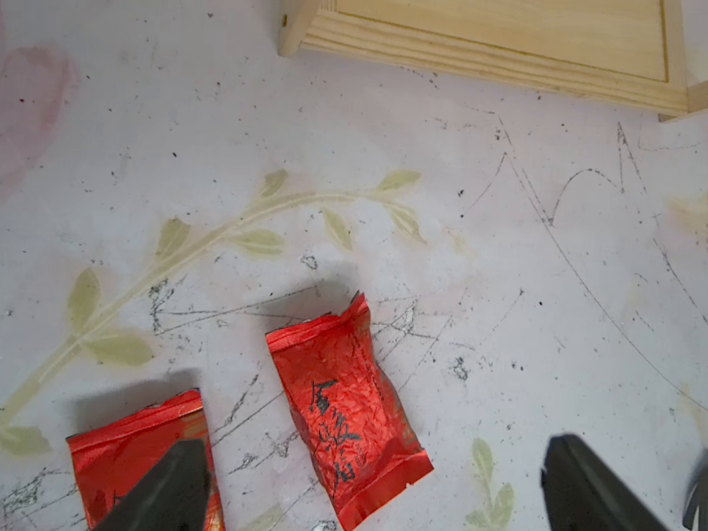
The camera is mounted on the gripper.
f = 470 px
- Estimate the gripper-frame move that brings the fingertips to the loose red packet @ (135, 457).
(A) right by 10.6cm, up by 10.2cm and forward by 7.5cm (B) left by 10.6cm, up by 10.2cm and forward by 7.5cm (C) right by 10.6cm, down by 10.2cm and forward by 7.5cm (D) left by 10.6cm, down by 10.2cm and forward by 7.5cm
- D
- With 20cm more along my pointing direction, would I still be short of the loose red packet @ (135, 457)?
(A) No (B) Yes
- A
